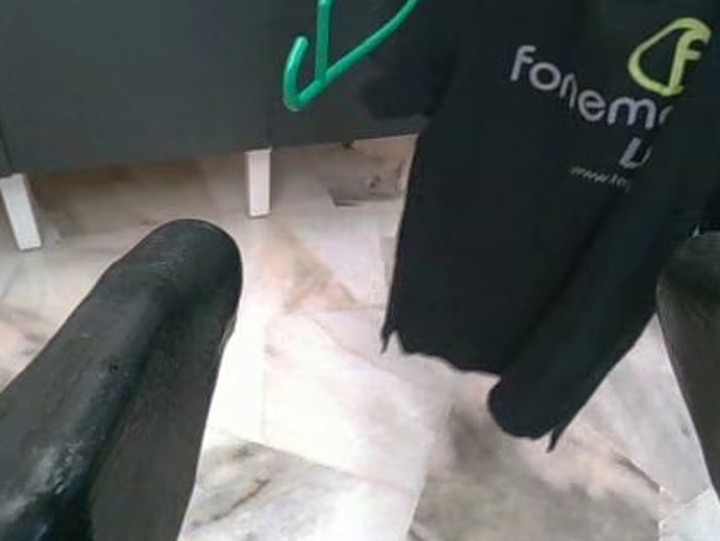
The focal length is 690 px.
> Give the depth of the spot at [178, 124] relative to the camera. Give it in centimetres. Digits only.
101.7
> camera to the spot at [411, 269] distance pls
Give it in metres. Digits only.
0.801
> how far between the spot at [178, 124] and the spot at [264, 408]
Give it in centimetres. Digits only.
42.9
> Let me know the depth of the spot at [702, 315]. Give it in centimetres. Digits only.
8.8
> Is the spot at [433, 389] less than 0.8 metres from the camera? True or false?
false
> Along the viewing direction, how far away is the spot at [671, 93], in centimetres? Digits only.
51.0
